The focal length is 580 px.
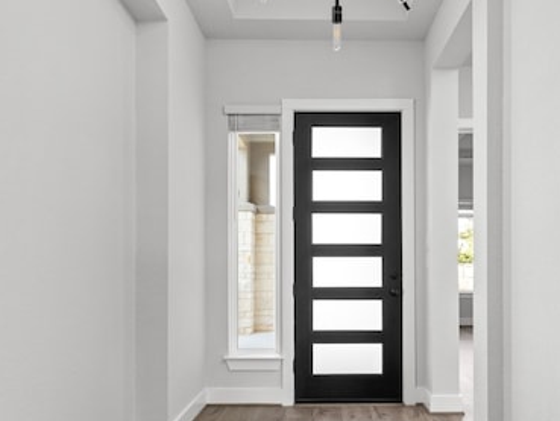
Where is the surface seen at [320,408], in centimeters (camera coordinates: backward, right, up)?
(-417, 31, -147)

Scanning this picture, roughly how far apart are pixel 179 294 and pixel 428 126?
84.3 inches

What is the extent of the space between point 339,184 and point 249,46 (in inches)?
49.2

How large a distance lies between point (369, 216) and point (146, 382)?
6.75 feet

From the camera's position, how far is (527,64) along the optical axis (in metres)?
2.45

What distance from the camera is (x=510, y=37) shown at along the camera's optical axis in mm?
2670

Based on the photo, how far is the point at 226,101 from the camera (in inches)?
177

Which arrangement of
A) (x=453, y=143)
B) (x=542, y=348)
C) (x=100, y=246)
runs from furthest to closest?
(x=453, y=143), (x=100, y=246), (x=542, y=348)

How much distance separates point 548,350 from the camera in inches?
84.6

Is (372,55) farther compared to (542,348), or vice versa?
(372,55)

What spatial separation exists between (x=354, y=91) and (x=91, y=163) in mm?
2285

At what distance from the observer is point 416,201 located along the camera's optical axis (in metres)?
4.34

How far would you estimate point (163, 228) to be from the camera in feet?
11.0

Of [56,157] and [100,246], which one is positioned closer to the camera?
[56,157]

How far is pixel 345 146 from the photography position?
4.44 metres

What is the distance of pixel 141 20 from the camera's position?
3472 mm

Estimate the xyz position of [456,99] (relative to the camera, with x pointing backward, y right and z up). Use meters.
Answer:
(-4.16, 1.28, 0.80)

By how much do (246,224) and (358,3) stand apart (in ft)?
6.03

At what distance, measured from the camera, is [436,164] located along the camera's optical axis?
413 cm

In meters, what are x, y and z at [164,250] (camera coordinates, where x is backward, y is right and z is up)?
(-3.33, -0.65, -0.23)

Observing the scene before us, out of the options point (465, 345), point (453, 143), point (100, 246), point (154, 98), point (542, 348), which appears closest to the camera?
point (542, 348)

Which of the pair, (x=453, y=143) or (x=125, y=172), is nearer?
(x=125, y=172)

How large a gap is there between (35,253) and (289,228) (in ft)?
7.73
